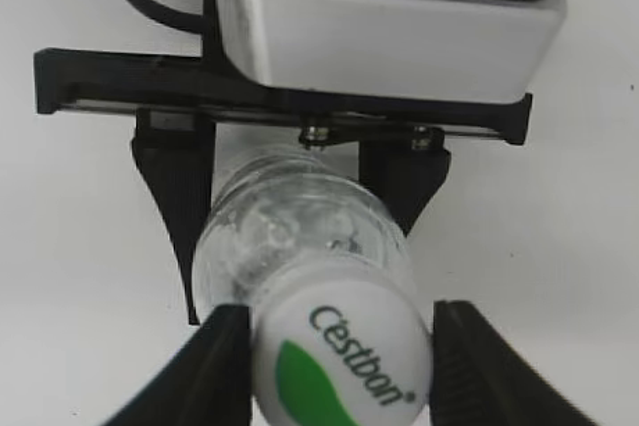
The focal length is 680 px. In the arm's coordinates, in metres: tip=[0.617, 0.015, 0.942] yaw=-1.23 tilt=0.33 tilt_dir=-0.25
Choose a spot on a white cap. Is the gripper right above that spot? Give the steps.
White cap: at (342, 361)
Going straight down, the gripper lands at: (343, 357)
Gap right in the picture ≈ 0.000 m
Gap up in the picture ≈ -0.001 m
Picture right, in the arm's axes = (cos(yaw), sin(yaw)) = (cos(-1.23), sin(-1.23)) = (0.334, -0.942)
Picture up, in the arm's axes = (-sin(yaw), cos(yaw)) = (0.942, 0.334)
Move = gap right * picture right + gap up * picture up = 0.000 * (0.334, -0.942) + (-0.001) * (0.942, 0.334) = (-0.001, 0.000) m
Goal = tip + move = (0.617, 0.015) + (-0.001, 0.000) = (0.616, 0.015) m
Distance to move = sqrt((-0.001)^2 + 0.000^2) = 0.001 m
Lined up (within 0.02 m)? 0.001 < 0.02, so yes
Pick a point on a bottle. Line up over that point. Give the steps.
Bottle: at (370, 382)
Going straight down, the gripper lands at: (343, 357)
Gap right in the picture ≈ 0.005 m
Gap up in the picture ≈ -0.005 m
Picture right, in the arm's axes = (cos(yaw), sin(yaw)) = (cos(-1.23), sin(-1.23)) = (0.334, -0.942)
Picture up, in the arm's axes = (-sin(yaw), cos(yaw)) = (0.942, 0.334)
Move = gap right * picture right + gap up * picture up = 0.005 * (0.334, -0.942) + (-0.005) * (0.942, 0.334) = (-0.003, -0.006) m
Goal = tip + move = (0.617, 0.015) + (-0.003, -0.006) = (0.614, 0.009) m
Distance to move = sqrt((-0.003)^2 + (-0.006)^2) = 0.007 m
Lined up before moving (within 0.02 m)? 0.007 < 0.02, so yes
